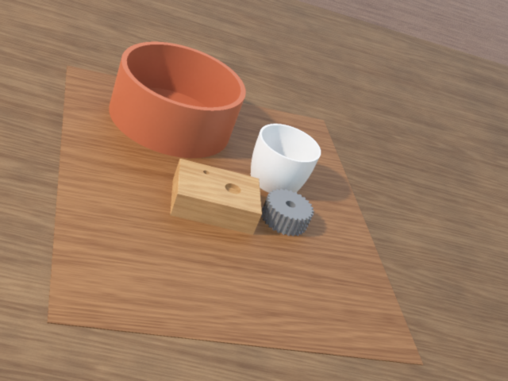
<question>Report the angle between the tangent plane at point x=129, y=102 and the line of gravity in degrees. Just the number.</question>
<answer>0</answer>
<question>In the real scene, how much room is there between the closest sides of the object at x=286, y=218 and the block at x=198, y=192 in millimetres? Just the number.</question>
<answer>8</answer>
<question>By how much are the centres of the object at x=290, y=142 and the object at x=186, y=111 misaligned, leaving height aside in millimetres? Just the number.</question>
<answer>118</answer>
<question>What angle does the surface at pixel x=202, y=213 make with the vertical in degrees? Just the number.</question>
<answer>0</answer>
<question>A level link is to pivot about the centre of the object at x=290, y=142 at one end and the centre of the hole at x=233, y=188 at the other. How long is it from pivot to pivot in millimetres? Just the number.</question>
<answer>81</answer>
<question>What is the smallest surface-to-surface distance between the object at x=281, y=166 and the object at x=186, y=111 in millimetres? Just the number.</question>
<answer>29</answer>
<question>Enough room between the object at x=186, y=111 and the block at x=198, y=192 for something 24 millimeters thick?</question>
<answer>yes</answer>
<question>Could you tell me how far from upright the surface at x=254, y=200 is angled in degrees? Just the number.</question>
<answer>90</answer>
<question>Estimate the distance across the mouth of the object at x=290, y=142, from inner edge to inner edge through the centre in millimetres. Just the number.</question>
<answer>55</answer>
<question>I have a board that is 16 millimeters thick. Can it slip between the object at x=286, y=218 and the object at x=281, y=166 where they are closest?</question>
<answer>no</answer>
